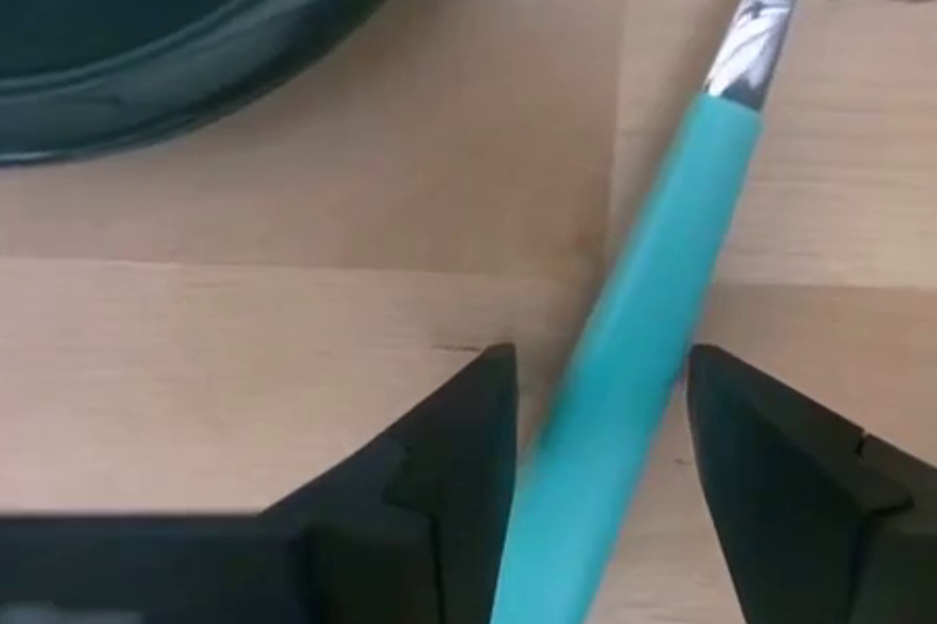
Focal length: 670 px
Work out how much the end effector should move sideways and vertically to point at the teal-handled spoon @ x=665, y=248. In mm, please. A rough figure will do. Return JSON. Count left and up as positive. Answer: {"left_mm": -6, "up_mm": 24}
Give me the range from the camera to the teal-handled spoon @ x=665, y=248. In mm, please. A rough figure will do. Return JSON. Answer: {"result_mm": 97}
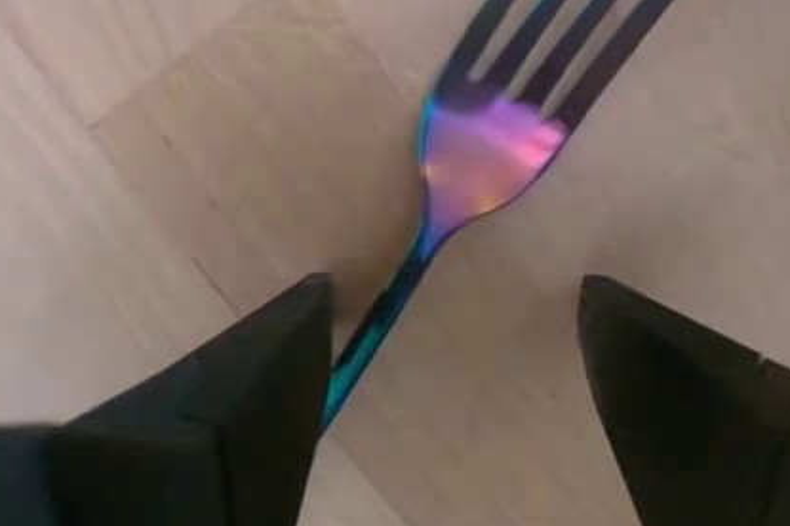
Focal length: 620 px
Work out how much the end effector should move sideways and vertically to point at the iridescent fork @ x=490, y=147. In mm, please. A rough figure will do. Return JSON. Use signs: + is left and up. Answer: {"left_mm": -4, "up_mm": 29}
Give me the range from the camera to the iridescent fork @ x=490, y=147. In mm, please. A rough figure will do. Return JSON. Answer: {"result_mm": 99}
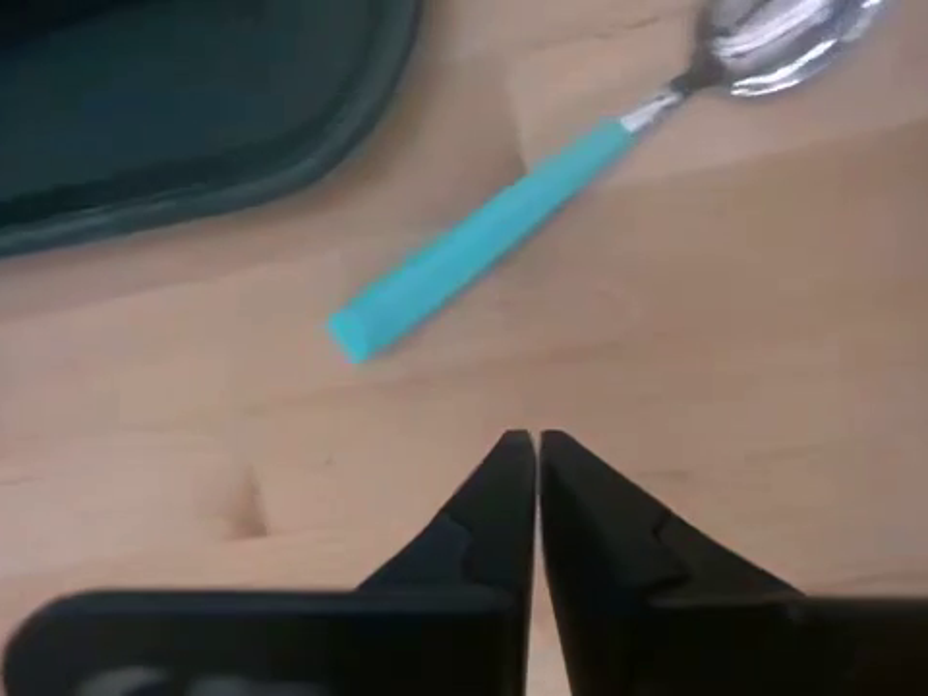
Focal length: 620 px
Work out how much the end effector should move sideways and vertically to point at the teal-handled spoon @ x=503, y=223. In mm, please. A rough figure will do. Return JSON. Use signs: + is left and up. Answer: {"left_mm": 4, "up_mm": 23}
Give me the range from the camera to the teal-handled spoon @ x=503, y=223. In mm, please. A rough figure will do. Return JSON. Answer: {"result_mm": 195}
